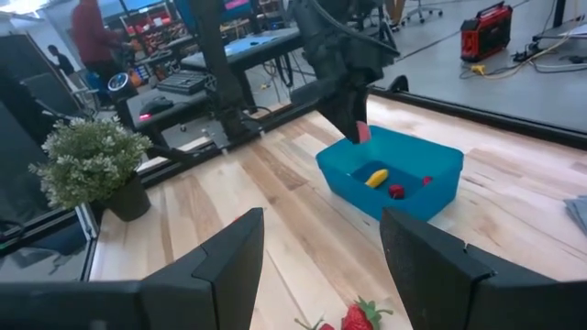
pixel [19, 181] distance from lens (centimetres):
153.8
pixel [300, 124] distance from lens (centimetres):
77.7
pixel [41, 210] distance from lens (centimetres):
162.0
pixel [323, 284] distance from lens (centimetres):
35.6
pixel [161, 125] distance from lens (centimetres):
103.0
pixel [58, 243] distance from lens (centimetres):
66.8
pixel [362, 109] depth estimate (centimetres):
43.6
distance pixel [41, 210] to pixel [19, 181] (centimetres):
18.6
